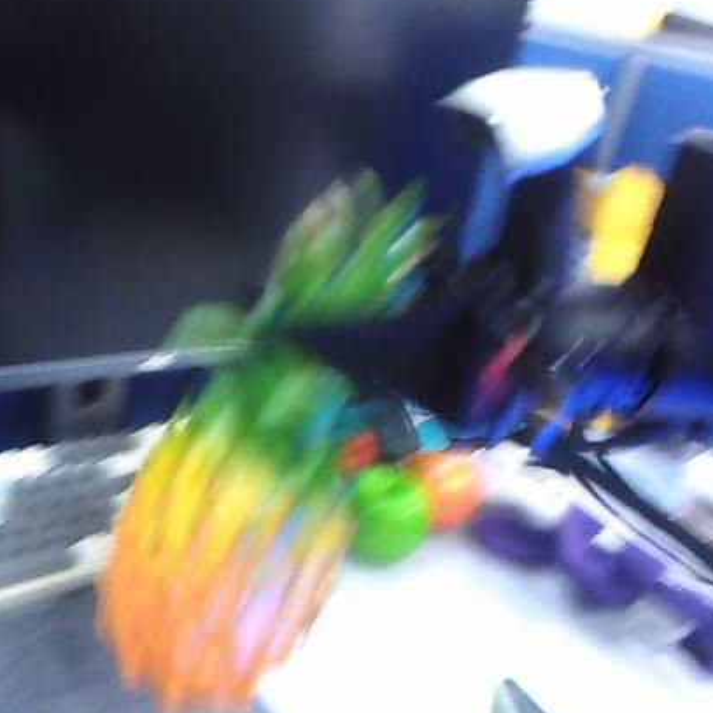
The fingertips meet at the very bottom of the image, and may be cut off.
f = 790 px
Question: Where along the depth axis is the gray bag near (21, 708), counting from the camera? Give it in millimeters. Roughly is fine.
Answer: 474 mm

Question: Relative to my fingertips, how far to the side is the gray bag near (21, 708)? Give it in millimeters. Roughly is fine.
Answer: Left: 135 mm

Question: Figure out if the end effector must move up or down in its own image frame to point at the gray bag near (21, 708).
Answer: Down

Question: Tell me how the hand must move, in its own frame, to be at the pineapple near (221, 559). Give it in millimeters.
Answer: Left: 8 mm / down: 138 mm / forward: 172 mm

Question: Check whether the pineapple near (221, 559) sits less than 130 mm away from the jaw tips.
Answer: No

